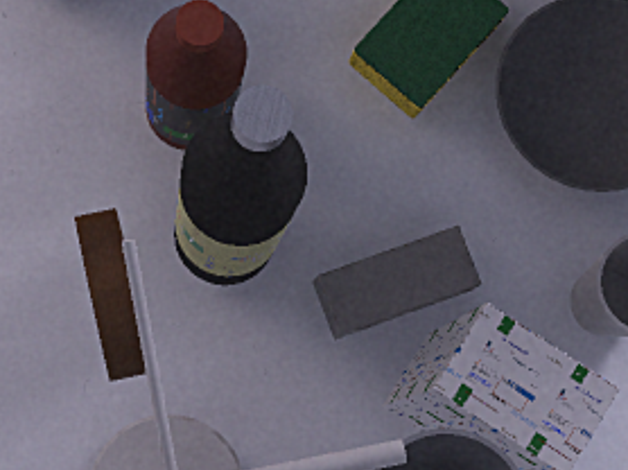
Query: Let me know the depth of the box at pixel column 504, row 392.
Result: About 0.747 m from the camera.
Query: Let me know the depth of the block at pixel column 396, row 283.
Result: About 0.886 m from the camera.
Query: Let me know the depth of the spot at pixel column 529, row 93.
Result: About 0.959 m from the camera.
Query: Let me know the depth of the bottle at pixel column 238, row 188.
Result: About 0.685 m from the camera.
Query: Let me know the depth of the spot at pixel column 617, row 419.
Result: About 0.920 m from the camera.
Query: Let me know the depth of the spot at pixel column 466, row 335.
Result: About 0.752 m from the camera.
Query: Who's farther from the camera here, the spot at pixel column 254, row 215 or the spot at pixel column 572, row 172?
Result: The spot at pixel column 572, row 172, I'd say.
